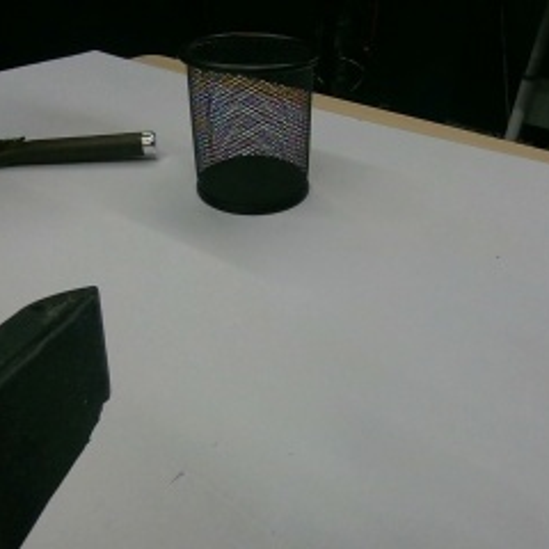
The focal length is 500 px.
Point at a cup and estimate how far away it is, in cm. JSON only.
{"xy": [248, 67], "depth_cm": 27.8}
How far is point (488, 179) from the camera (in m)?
0.395
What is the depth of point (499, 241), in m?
0.325
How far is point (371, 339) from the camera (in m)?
0.250
